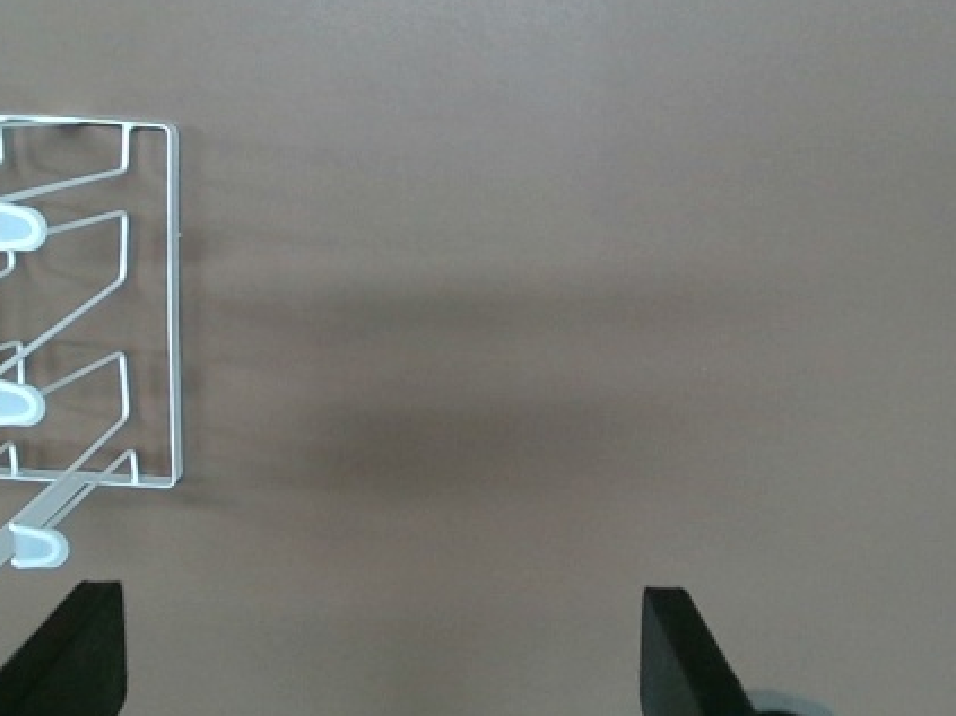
If a marble started at the rack @ (37, 306) and rolled straight toward the left edge of the photo, would it cross the photo's centre line? no
If you cut the photo in half but wanted to keep the rack @ (37, 306), which half would you throw away, right or left? right
